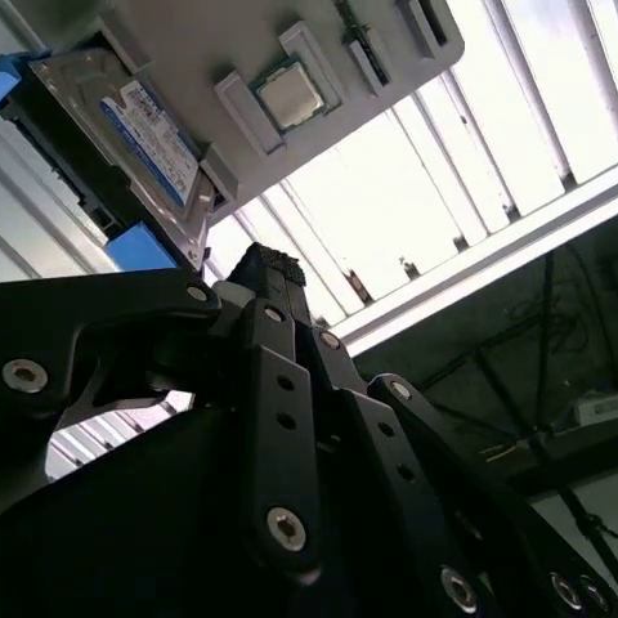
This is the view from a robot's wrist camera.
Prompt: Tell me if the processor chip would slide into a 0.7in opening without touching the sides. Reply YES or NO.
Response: NO.

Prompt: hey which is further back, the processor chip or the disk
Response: The processor chip.

